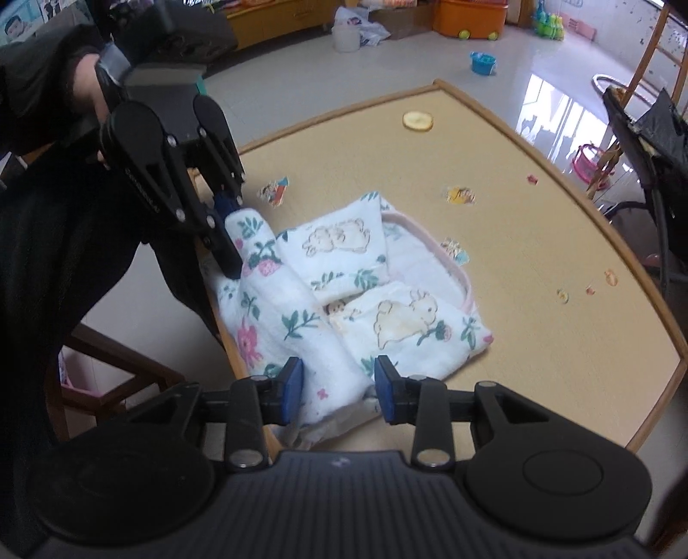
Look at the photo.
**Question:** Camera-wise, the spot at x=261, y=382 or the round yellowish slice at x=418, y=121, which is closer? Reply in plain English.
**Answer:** Looking at the spot at x=261, y=382 and the round yellowish slice at x=418, y=121, what sits nearer the lens is the spot at x=261, y=382.

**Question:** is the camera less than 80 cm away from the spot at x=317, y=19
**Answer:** no

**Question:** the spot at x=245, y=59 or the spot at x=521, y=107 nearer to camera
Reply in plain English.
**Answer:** Of the spot at x=245, y=59 and the spot at x=521, y=107, the camera is closer to the spot at x=521, y=107.

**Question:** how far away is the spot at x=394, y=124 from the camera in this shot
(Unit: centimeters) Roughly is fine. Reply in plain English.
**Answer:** The distance between the lens and the spot at x=394, y=124 is 34 cm.

